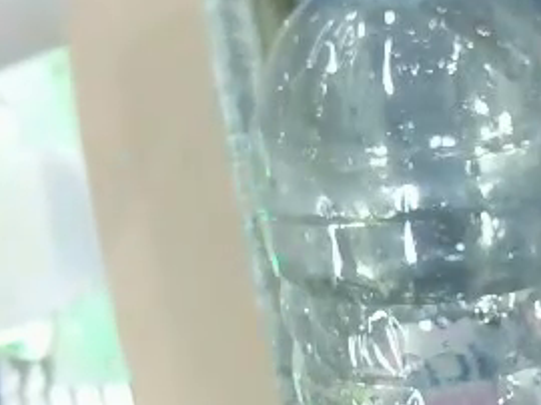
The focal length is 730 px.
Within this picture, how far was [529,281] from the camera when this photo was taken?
0.277 feet

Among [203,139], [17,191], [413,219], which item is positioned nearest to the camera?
[413,219]

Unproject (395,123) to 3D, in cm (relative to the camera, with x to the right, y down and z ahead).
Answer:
(1.4, -0.9, 8.4)

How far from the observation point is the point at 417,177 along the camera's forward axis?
8.3 centimetres

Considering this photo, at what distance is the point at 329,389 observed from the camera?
92mm

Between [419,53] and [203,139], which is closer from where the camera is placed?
[419,53]

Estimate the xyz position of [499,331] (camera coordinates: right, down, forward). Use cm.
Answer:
(2.7, 1.6, 8.4)

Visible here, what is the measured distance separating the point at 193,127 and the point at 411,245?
0.807 ft

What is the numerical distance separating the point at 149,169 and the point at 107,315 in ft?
0.72

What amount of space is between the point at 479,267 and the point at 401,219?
11 mm

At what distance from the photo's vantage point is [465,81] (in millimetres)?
83

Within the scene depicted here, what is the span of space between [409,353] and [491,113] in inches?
1.18

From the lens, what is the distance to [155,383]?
1.110 ft

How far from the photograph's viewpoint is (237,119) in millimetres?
236

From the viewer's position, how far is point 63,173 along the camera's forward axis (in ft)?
1.71

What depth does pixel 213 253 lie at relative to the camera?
0.32 metres

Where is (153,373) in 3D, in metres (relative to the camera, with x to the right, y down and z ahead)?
(-0.056, 0.080, 0.338)

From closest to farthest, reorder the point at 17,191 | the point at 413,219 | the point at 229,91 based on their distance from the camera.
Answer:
the point at 413,219 → the point at 229,91 → the point at 17,191

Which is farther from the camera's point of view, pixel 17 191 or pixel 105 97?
pixel 17 191

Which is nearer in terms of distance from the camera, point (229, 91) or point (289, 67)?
point (289, 67)

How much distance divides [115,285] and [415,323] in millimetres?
276

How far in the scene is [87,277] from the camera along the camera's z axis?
523 millimetres

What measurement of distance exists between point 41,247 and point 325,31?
0.44 m
